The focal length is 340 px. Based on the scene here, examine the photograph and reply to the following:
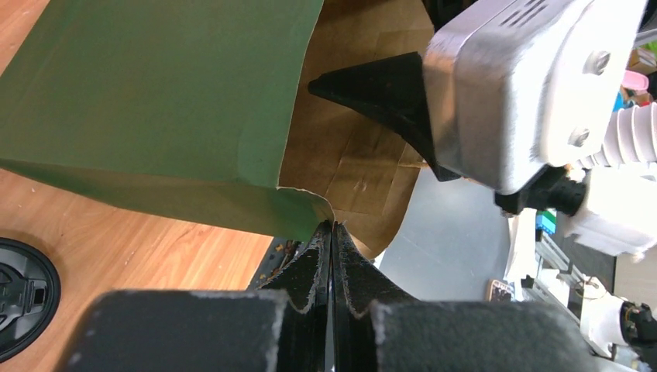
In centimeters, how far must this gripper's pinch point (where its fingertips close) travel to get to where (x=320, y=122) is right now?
10.9

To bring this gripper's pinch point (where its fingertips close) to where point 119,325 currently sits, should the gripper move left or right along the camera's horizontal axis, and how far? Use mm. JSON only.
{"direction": "left", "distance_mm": 19}

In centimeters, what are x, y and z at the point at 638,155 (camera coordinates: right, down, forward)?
(45.3, -5.0, 49.3)

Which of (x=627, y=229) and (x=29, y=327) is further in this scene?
(x=29, y=327)

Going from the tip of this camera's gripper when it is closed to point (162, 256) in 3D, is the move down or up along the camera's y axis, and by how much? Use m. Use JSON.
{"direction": "down", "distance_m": 0.048}

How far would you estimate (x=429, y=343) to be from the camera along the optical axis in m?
0.03

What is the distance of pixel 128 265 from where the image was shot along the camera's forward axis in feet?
1.00

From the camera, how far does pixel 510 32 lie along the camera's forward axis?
0.232ft

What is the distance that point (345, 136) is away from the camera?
22.8 cm

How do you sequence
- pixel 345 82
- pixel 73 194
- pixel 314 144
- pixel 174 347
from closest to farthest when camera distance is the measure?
pixel 174 347, pixel 345 82, pixel 314 144, pixel 73 194

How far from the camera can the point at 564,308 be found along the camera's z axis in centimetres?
78.1

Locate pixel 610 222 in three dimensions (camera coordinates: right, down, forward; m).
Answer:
(0.072, 0.009, 0.086)

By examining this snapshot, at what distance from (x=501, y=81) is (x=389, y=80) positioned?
137 millimetres

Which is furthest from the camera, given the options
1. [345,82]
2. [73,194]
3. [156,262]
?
[156,262]

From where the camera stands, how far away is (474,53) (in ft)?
0.24

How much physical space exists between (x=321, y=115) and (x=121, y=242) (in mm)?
221

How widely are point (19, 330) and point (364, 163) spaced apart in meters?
0.28

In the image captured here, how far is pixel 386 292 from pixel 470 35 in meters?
0.06

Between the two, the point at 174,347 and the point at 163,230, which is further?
the point at 163,230

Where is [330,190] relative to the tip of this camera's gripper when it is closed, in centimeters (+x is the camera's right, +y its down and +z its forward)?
(-0.1, -1.7, 6.6)

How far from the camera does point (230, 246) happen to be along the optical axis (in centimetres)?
36.1

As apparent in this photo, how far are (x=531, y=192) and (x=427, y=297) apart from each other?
1.592ft

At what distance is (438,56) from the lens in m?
0.08

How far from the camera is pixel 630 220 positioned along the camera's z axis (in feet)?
0.28

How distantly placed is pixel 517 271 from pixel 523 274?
1.9 centimetres

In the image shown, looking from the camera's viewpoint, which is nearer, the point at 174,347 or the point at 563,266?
the point at 174,347

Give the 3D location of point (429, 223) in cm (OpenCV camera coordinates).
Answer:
(15.7, 5.7, 55.4)
